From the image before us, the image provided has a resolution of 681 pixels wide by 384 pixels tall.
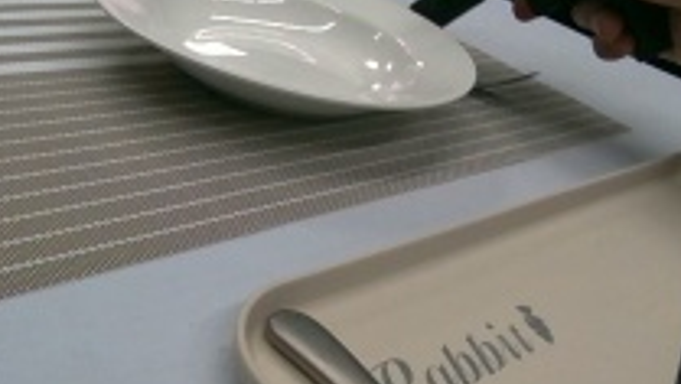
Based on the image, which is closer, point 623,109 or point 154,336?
point 154,336

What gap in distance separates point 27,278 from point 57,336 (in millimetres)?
28

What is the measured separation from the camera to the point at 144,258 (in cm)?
23.9

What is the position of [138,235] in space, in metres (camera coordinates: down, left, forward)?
(0.016, 0.073, 0.249)

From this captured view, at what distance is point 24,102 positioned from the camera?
0.309 metres

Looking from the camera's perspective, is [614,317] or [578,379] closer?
[578,379]

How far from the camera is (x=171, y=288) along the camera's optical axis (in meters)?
0.230

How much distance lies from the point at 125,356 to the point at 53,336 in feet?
0.071

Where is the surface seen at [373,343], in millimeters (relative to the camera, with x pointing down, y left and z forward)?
(50, -10, 231)

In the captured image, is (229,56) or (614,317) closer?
(614,317)

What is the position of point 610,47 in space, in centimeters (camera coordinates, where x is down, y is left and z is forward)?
(-8.2, -15.4, 44.0)

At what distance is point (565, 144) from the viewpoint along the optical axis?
0.453 m

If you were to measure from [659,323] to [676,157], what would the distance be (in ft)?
0.574

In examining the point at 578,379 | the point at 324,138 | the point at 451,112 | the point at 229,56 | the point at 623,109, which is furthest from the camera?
the point at 623,109

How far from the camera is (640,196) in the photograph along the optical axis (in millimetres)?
402

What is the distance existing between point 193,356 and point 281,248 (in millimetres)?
73

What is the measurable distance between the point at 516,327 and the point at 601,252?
0.090 metres

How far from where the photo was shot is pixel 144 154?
0.985 feet

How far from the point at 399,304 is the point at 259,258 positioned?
2.10 inches

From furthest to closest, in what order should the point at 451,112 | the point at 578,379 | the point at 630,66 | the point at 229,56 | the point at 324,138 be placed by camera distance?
1. the point at 630,66
2. the point at 451,112
3. the point at 229,56
4. the point at 324,138
5. the point at 578,379

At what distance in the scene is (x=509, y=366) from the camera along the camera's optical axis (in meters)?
0.243

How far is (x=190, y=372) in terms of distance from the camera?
200 millimetres

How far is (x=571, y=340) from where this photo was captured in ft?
0.878
